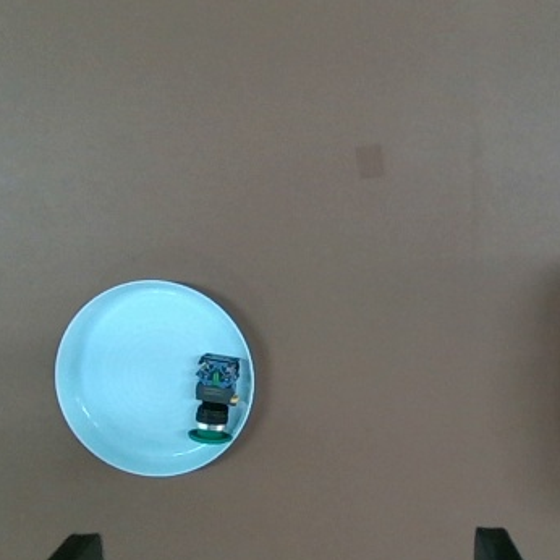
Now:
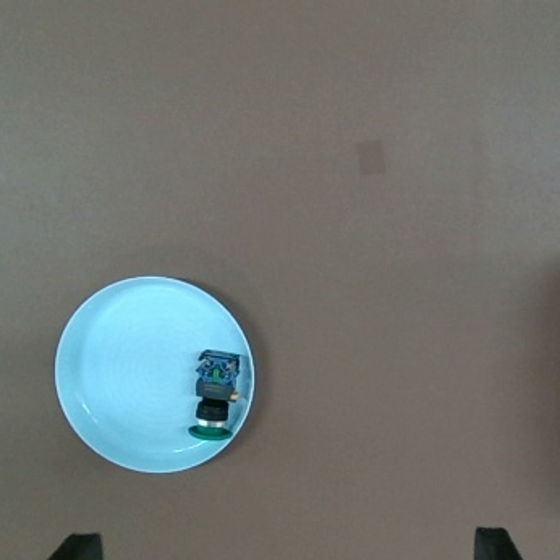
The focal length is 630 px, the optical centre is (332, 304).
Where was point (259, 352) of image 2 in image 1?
[259, 355]
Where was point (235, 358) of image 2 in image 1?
[235, 362]
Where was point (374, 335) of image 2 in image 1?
[374, 339]
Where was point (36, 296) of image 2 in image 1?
[36, 300]
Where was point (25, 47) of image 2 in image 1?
[25, 52]
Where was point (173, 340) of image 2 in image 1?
[173, 344]
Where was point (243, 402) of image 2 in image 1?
[243, 405]
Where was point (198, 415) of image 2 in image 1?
[198, 418]
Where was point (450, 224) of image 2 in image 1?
[450, 227]
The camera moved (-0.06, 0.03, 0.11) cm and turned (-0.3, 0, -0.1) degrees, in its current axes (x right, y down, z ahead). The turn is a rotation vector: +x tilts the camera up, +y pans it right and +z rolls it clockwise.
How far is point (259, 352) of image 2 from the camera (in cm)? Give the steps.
Same point in image 1: (259, 355)
Lens distortion: small
Without the rotation = (259, 355) rotated by (0.3, 0, 0.1) degrees = (259, 352)
Shift in x = 259 - 259 = 0 px, too small to triangulate
Depth ≈ 59.0 cm
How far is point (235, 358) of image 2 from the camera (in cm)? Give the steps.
Same point in image 1: (235, 362)
Lens distortion: small
Without the rotation = (235, 362) rotated by (0.3, 0, 0.1) degrees = (235, 359)
Shift in y = 359 - 358 = 1 px, too small to triangulate
Depth ≈ 57.7 cm
